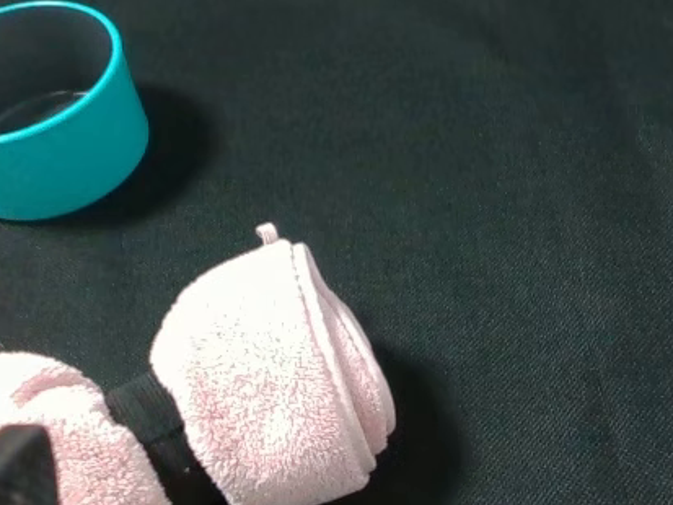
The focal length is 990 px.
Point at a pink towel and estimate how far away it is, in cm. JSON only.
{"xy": [263, 357], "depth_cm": 36.4}
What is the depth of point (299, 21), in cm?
61.8
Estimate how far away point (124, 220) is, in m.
0.520
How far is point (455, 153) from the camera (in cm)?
53.1
